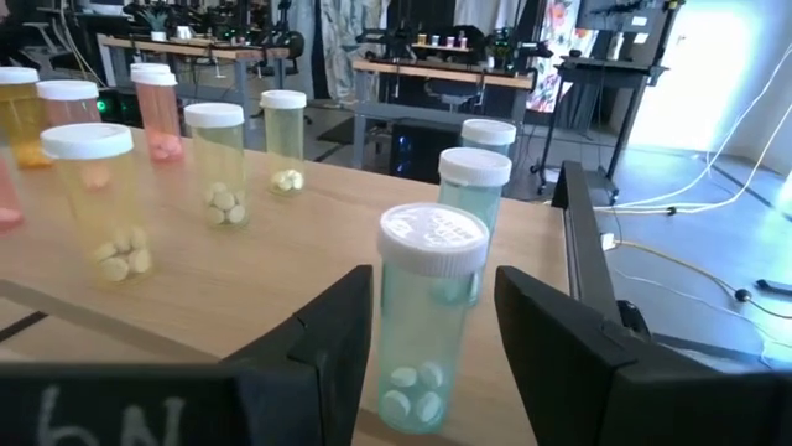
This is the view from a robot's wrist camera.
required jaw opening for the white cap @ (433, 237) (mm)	25
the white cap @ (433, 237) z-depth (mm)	93
